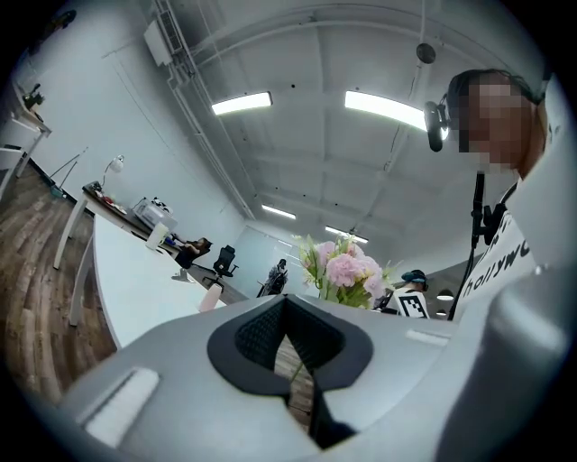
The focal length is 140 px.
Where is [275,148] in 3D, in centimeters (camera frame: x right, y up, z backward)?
(-30.6, 214.4, -326.8)

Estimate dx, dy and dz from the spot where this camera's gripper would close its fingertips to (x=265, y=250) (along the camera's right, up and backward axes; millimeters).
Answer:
(-817, -723, -4913)

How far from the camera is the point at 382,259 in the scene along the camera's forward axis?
13.495 feet

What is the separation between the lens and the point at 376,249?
4320 mm

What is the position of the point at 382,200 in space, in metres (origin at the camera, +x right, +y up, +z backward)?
(2.449, 0.743, -3.034)

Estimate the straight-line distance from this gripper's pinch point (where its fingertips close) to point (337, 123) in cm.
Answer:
296.8

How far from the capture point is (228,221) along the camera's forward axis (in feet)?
15.902

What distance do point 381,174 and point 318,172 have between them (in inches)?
70.62

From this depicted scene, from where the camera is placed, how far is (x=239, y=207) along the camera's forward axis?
5179 millimetres

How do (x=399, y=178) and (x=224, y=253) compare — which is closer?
(x=399, y=178)

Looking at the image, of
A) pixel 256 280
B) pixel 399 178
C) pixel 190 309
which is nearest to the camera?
pixel 190 309

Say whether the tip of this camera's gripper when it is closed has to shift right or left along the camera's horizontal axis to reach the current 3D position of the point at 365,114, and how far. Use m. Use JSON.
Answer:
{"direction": "right", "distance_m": 1.300}

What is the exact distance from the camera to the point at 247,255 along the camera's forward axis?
5008 mm

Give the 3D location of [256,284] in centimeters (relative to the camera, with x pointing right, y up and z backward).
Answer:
(-105.1, -189.3, -443.0)

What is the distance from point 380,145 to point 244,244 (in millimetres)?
5208

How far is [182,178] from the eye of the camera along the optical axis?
276.3 centimetres

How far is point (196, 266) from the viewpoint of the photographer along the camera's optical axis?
4120mm

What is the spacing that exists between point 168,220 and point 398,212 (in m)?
4.696

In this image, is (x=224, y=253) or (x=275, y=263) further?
(x=275, y=263)

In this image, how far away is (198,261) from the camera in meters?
4.021

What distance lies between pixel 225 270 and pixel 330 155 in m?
4.074

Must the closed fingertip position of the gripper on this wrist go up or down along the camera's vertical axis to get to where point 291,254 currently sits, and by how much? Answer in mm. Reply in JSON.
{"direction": "down", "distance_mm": 820}

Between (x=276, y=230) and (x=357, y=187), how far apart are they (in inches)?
131.02

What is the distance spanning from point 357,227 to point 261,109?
14.007 ft

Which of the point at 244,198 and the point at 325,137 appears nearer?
the point at 325,137

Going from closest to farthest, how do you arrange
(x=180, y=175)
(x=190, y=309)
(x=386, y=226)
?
(x=190, y=309) < (x=180, y=175) < (x=386, y=226)

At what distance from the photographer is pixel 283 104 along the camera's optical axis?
2114 mm
